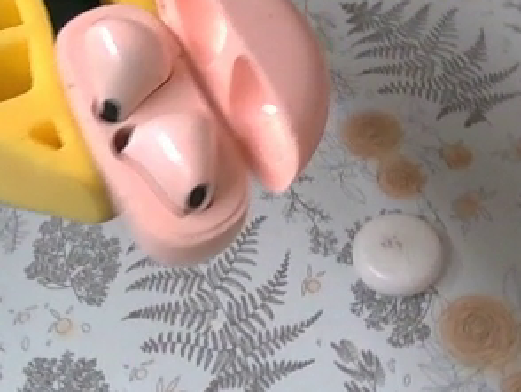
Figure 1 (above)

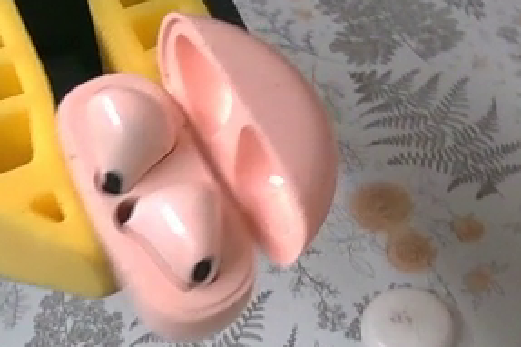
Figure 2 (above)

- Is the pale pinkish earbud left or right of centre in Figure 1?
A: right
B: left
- B
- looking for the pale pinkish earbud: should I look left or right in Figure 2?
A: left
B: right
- A
